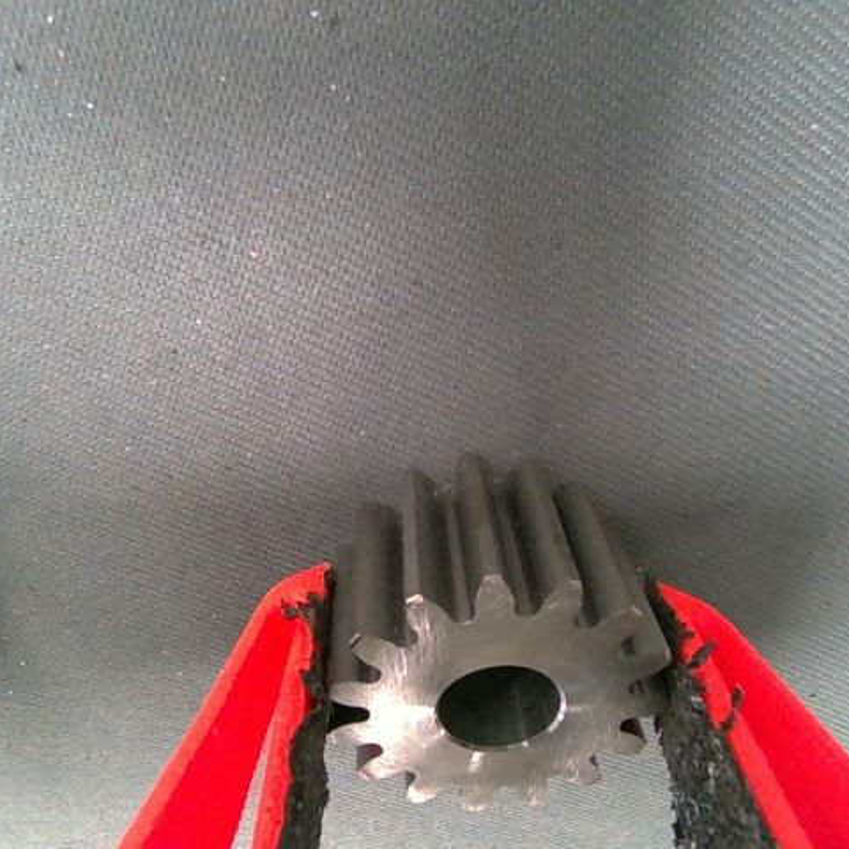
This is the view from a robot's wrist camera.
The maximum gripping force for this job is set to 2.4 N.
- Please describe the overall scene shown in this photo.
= A silver-coloured metal gear with a round central hole is positioned between two red gripper fingers. The fingers have worn, black padding on their inner faces. Behind them is a grey surface with a woven texture and a few small specks.
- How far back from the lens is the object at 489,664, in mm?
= 76
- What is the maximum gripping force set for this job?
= 2.4 N.
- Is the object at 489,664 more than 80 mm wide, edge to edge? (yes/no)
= no
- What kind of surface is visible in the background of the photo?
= A grey, woven-textured surface.
